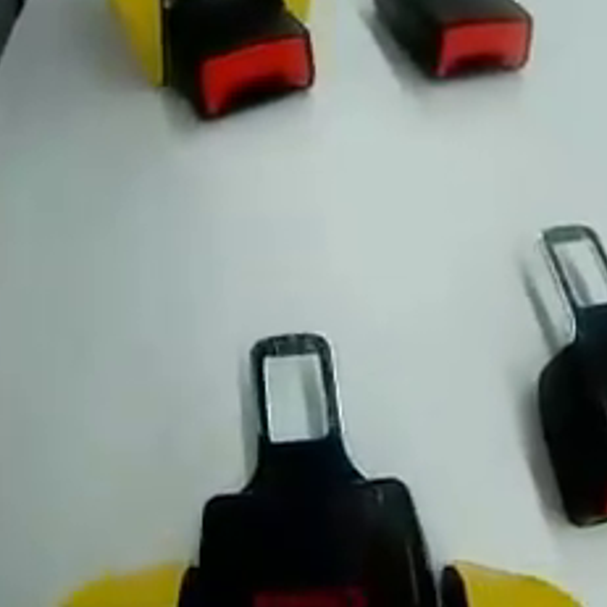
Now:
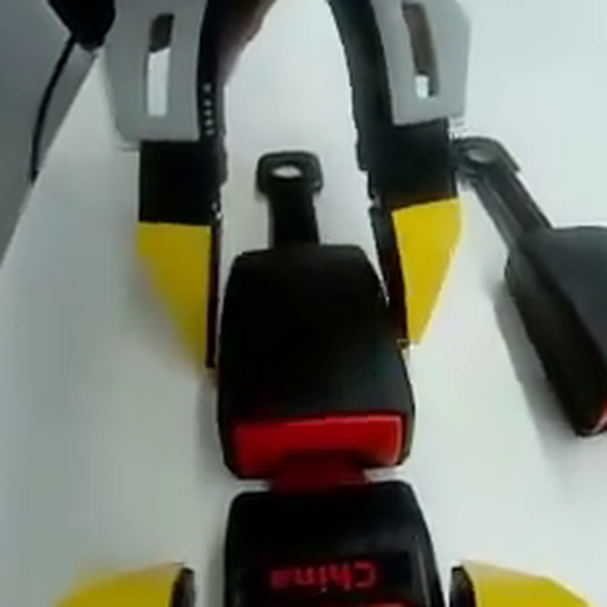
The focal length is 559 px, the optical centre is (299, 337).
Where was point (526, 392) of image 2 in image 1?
[393, 67]
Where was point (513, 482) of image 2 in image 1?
[385, 115]
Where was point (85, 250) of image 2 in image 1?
[63, 45]
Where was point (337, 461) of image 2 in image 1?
[245, 92]
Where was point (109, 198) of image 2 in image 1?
[78, 16]
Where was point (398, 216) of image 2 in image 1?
out of view
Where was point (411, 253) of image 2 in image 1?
out of view
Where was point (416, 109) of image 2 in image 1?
out of view
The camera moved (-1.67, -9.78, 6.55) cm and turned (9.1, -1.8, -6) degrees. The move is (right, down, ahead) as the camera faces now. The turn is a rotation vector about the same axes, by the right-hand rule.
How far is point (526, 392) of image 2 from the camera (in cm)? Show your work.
In image 1: (393, 67)
Lens distortion: too large to triangulate
Depth ~ 18.2 cm
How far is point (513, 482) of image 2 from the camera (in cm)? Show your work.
In image 1: (385, 115)
Lens distortion: too large to triangulate
Depth ~ 16.2 cm
